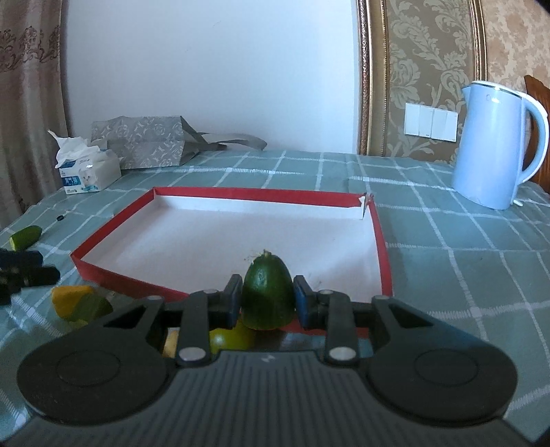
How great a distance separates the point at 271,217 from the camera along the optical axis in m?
0.332

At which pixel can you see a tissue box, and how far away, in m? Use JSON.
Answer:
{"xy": [88, 171], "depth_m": 0.442}

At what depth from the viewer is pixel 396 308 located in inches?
2.98

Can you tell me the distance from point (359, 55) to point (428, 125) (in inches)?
10.54

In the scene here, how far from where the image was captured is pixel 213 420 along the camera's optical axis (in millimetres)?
36

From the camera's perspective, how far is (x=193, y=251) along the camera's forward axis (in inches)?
10.95

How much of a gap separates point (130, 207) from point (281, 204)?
20.9 cm

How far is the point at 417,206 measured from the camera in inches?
13.92

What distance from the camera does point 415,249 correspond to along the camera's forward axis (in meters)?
0.263

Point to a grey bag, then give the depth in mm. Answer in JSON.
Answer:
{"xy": [144, 141], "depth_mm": 540}

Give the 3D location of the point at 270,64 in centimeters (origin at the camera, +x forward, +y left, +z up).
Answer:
(67.3, -1.0, 46.2)

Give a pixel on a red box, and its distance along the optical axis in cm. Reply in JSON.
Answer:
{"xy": [241, 194], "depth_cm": 34.6}

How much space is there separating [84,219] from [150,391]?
1.414ft

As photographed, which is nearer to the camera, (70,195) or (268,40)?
(70,195)

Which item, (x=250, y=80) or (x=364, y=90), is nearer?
(x=364, y=90)

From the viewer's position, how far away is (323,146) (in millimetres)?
764

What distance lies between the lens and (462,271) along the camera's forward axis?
0.220 metres

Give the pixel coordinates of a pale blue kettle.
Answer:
[494,147]

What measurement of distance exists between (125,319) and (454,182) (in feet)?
1.822

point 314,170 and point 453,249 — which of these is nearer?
point 453,249

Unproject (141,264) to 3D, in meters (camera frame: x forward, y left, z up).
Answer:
(0.258, 0.139, -0.052)
